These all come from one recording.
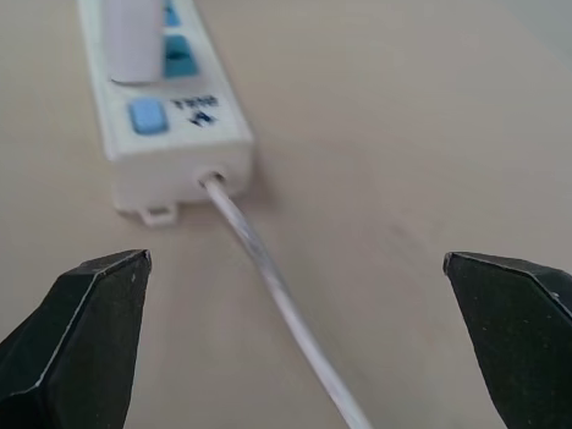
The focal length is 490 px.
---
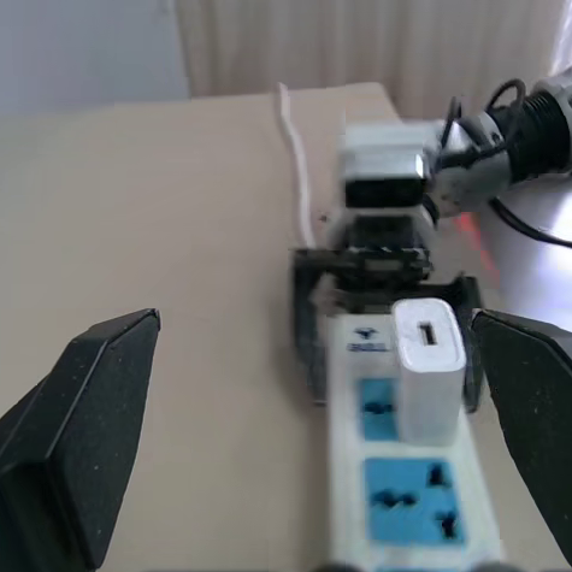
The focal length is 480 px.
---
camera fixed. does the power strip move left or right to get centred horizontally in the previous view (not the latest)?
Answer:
right
